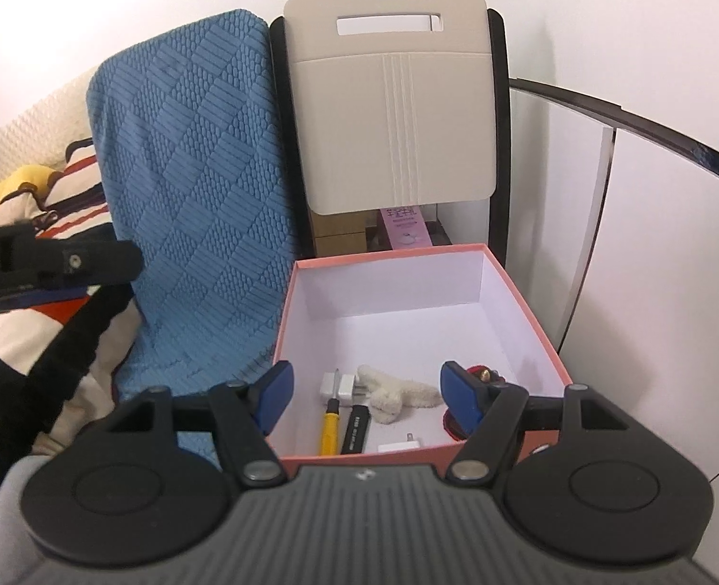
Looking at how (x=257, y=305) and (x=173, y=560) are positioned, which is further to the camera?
(x=257, y=305)

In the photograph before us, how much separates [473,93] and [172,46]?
17.38 inches

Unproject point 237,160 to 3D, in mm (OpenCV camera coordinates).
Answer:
(-178, -190, 465)

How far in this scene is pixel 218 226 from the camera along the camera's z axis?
0.523m

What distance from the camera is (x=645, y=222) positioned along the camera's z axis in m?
0.304

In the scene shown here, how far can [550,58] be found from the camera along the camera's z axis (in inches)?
15.83

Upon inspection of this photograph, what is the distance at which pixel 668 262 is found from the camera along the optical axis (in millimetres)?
276

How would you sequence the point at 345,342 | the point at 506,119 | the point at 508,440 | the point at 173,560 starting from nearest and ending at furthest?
the point at 173,560 → the point at 508,440 → the point at 506,119 → the point at 345,342

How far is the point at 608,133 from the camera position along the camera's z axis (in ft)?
1.078

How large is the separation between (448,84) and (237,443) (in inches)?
18.26

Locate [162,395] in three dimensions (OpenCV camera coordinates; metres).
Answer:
(-0.051, 0.027, 0.078)

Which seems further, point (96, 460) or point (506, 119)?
point (506, 119)

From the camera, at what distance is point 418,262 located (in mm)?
532

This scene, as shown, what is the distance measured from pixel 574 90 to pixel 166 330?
78.5cm

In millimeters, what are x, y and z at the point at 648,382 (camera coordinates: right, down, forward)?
(360, 114, 320)

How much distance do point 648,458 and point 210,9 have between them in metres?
1.439

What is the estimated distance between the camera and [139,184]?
0.487 metres

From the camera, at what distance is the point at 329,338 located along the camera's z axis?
0.560 meters

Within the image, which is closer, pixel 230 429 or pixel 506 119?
pixel 230 429

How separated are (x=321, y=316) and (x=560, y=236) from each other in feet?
1.367

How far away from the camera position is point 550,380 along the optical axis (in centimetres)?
33.6

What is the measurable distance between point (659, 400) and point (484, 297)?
31.8 cm

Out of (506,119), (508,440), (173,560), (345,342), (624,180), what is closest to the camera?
(173,560)
